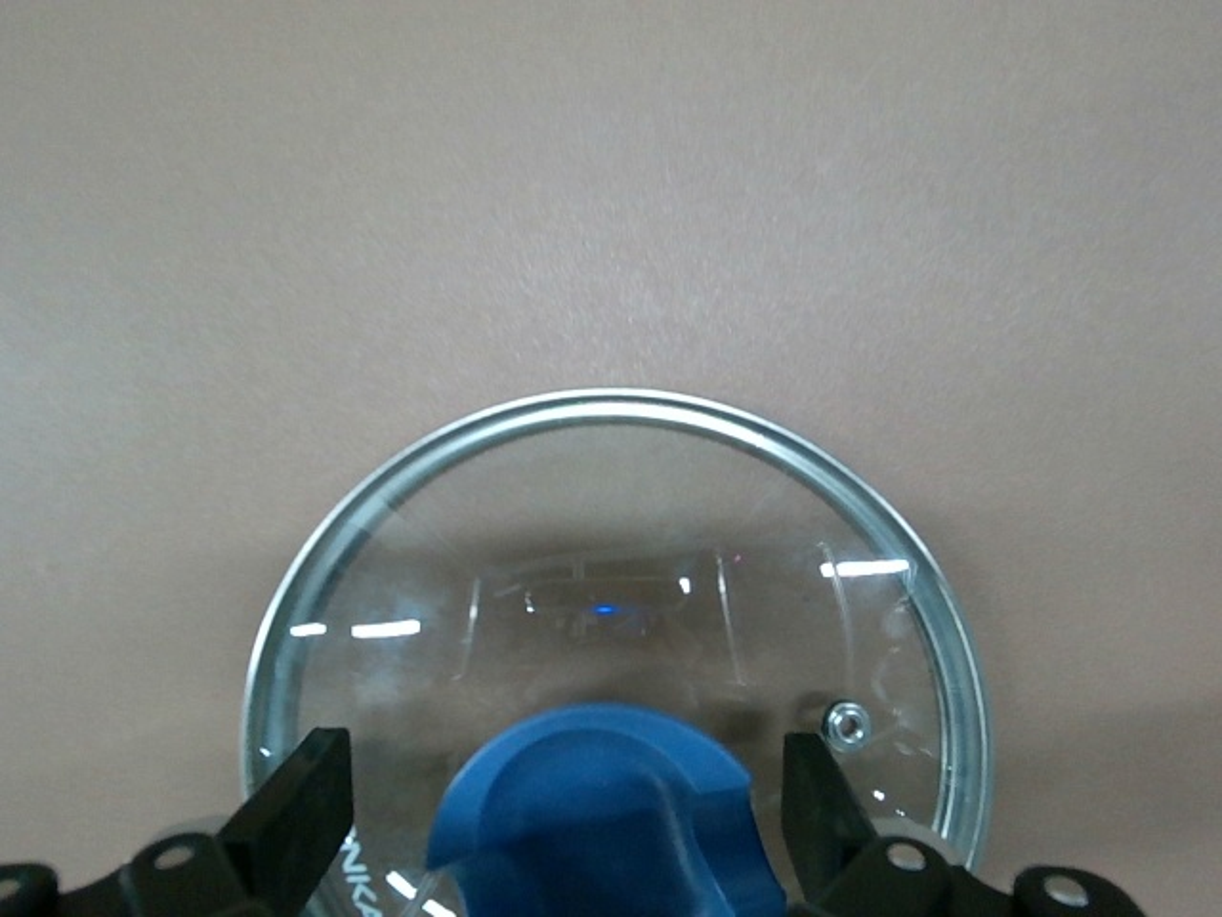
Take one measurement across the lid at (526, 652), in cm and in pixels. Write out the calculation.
Actual span ≈ 16.8 cm
Edge pixels: (251, 669), (964, 626)
Apparent span = √((964 − 251)² + (669 − 626)²) = 714 px
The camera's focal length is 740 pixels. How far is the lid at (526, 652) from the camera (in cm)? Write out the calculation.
Depth = focal length × actual span / apparent span = 740 × 16.8 / 714 = 17.4 cm
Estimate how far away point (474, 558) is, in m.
0.17
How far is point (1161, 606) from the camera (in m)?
0.17
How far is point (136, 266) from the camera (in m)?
0.18
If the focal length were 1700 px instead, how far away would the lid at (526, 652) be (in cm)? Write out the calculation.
Depth = focal length × actual span / apparent span = 1700 × 16.8 / 714 = 40.0 cm
